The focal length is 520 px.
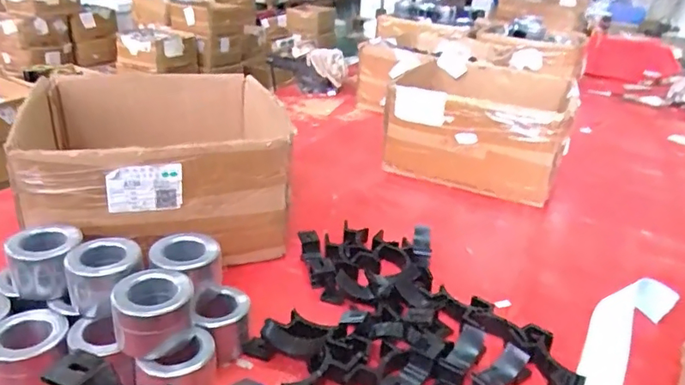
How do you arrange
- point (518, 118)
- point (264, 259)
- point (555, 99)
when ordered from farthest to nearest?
point (555, 99)
point (518, 118)
point (264, 259)

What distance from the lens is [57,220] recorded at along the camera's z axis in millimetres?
590

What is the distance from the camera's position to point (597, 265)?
0.770 metres

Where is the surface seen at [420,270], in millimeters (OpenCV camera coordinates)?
(102, 102, 689)

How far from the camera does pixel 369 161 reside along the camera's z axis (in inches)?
42.36

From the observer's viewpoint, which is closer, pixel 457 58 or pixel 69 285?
pixel 69 285

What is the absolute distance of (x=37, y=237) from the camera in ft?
1.834

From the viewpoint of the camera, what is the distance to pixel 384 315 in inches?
23.64

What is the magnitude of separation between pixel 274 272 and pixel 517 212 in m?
0.453

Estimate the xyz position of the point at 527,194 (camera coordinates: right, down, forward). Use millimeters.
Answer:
(327, 4, 926)

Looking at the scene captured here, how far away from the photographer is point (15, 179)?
56.4 centimetres

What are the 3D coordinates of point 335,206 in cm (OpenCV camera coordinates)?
(-1.2, 2.4, 89.1)

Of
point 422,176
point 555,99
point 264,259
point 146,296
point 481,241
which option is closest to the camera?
point 146,296

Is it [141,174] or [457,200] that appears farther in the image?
[457,200]

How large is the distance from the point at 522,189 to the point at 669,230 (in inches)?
9.68

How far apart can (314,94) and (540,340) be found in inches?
42.42

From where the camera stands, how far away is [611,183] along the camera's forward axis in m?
1.052

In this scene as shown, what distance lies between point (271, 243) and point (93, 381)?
42.0 centimetres

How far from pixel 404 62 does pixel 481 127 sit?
0.506m

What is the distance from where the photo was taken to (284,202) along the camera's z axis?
0.691 meters

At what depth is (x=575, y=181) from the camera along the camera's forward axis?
1046mm

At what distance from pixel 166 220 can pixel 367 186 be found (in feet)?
1.392

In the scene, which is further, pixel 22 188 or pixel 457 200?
pixel 457 200
